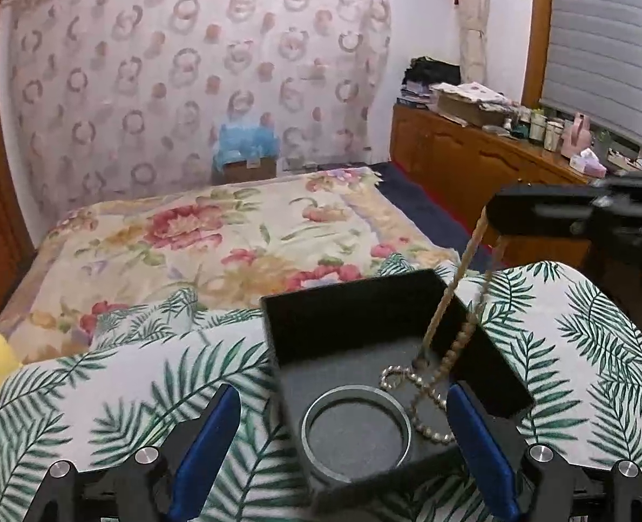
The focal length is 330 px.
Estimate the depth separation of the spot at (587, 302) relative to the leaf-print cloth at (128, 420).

Around 10.7 cm deeper.

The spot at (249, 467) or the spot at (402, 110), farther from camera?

The more distant is the spot at (402, 110).

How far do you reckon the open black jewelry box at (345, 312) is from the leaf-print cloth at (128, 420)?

About 17.5 cm, straight-line.

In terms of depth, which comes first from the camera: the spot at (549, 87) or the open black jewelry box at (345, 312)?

The open black jewelry box at (345, 312) is nearer the lens.

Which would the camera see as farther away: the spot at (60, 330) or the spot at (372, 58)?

The spot at (372, 58), it's more distant.

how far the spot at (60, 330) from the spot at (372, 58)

Somewhere around 207.8 cm.

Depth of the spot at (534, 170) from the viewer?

117.1 cm or so.

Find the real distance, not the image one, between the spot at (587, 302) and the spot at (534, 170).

Estimated: 115.1 cm.

